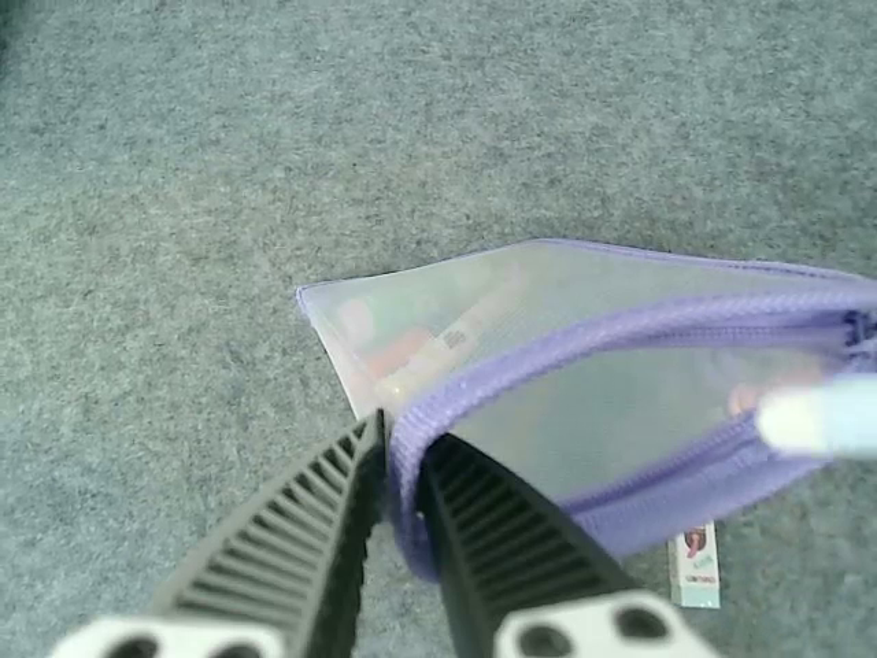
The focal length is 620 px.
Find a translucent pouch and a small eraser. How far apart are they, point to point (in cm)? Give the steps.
Translucent pouch: at (604, 369), depth ≈ 28.6 cm
Small eraser: at (692, 551), depth ≈ 26.3 cm
Offset across the image ≈ 8.2 cm
Depth offset = 28.6 - 26.3 = 2.3 cm
Straight-line distance = sqrt(offset across the image^2 + depth offset^2) = sqrt(8.2^2 + 2.3^2) = 8.5 cm
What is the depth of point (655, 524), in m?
0.149
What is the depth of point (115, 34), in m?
0.370
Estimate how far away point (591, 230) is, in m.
0.325
